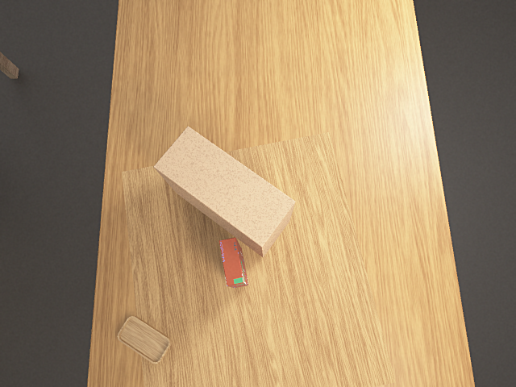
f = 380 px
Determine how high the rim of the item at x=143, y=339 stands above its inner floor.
0.008 metres.

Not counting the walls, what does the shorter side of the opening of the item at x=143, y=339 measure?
0.040 metres.

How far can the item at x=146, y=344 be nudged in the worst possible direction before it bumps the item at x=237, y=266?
0.136 metres.

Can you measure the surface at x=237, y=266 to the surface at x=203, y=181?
0.133 metres.

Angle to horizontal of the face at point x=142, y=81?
0 degrees.

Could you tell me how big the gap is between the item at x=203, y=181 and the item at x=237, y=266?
0.010 metres.

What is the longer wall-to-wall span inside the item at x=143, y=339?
0.081 metres.

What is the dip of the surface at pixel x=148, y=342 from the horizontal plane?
0 degrees.

